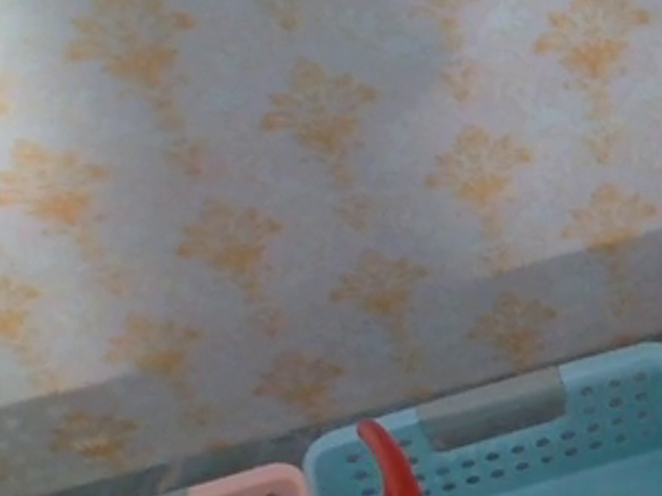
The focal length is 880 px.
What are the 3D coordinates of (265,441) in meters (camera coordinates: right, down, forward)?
(-0.044, 0.132, 0.595)

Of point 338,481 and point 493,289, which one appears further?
point 493,289

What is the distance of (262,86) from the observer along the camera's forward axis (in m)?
0.442

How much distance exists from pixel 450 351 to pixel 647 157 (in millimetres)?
177

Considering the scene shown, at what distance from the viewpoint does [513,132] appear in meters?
0.466

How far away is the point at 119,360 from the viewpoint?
550 millimetres

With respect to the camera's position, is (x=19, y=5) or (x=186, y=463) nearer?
(x=19, y=5)

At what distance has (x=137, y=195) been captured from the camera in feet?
1.563

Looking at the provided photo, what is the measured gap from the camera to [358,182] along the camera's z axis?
0.480 meters

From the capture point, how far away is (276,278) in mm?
518

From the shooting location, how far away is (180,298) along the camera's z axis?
523 millimetres

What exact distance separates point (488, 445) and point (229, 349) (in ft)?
0.574

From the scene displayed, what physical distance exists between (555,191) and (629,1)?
11.4cm

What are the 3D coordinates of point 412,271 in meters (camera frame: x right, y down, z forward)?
(0.049, 0.014, 0.523)

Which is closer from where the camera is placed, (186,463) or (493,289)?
(493,289)

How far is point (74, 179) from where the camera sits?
1.536 feet

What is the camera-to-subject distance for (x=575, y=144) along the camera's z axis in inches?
18.66

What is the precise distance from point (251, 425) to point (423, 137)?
0.245 m

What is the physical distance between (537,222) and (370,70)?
0.462ft

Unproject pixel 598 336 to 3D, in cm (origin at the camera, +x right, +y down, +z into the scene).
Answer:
(17.9, 5.9, 56.7)

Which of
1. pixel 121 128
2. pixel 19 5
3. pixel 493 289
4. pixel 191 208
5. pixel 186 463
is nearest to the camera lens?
pixel 19 5

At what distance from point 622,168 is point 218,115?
22.4 centimetres

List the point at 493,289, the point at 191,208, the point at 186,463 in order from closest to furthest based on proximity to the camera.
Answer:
the point at 191,208 → the point at 493,289 → the point at 186,463
